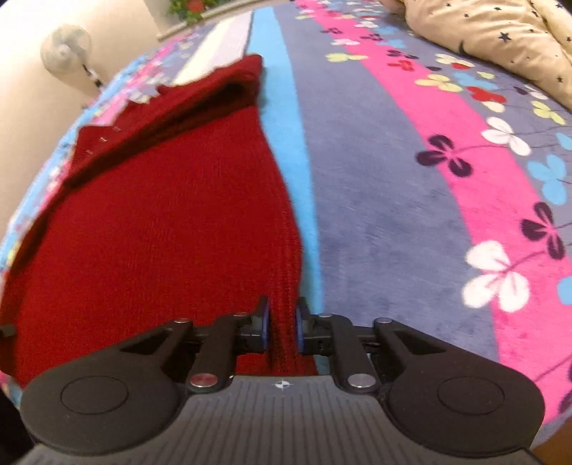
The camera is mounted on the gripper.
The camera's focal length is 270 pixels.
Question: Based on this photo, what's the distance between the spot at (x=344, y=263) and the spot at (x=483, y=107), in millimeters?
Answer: About 309 mm

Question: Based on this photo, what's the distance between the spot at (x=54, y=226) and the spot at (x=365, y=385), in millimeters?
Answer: About 486 mm

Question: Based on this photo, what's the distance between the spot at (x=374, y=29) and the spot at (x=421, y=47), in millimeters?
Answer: About 185 mm

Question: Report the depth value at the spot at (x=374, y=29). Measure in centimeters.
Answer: About 51.2 cm

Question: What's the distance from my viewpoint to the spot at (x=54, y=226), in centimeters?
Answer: About 32.4 cm

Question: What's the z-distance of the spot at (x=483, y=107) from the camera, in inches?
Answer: About 10.0 in

